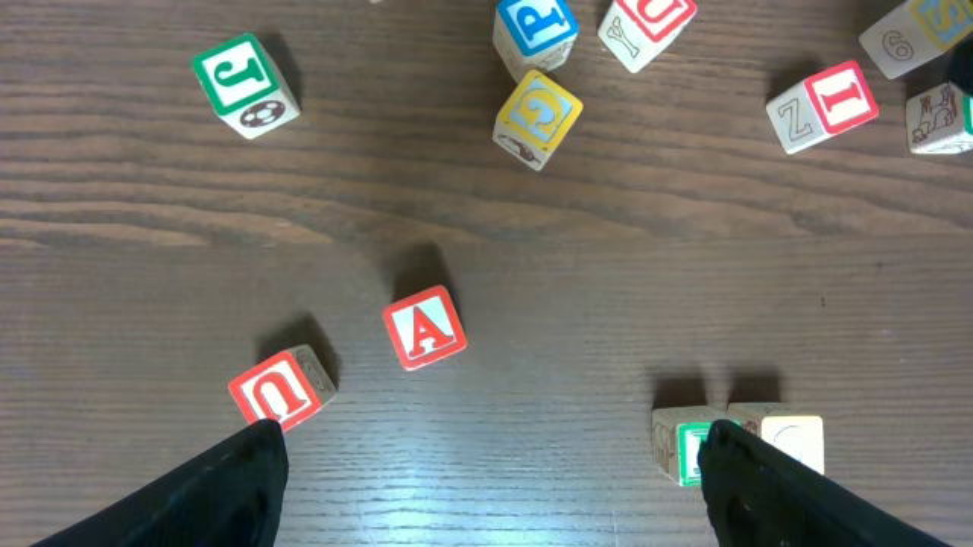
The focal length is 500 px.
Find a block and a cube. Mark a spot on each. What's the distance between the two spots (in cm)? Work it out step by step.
Block: pixel (240, 81), depth ≈ 21.5 cm
Cube: pixel (826, 105), depth ≈ 23.3 cm
Offset in the image plane ≈ 26.9 cm
Depth offset = 23.3 - 21.5 = 1.8 cm
Total distance = sqrt(offset in the image plane^2 + depth offset^2) = sqrt(26.9^2 + 1.8^2) = 27.0 cm
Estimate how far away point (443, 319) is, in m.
0.216
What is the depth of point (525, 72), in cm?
24.0
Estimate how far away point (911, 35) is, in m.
0.245
